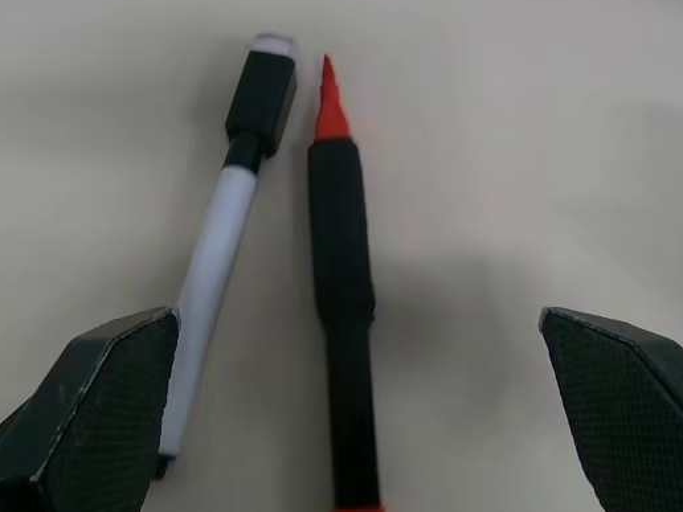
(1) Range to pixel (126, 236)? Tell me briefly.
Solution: Depth: 123 millimeters.
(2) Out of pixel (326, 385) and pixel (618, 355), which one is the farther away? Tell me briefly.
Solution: Pixel (326, 385), by depth.
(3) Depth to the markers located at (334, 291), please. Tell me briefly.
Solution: 119 millimeters or so.
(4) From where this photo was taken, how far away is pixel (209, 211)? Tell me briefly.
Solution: Around 126 millimeters.
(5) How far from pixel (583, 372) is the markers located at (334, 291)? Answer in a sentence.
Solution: It's about 53 millimeters.
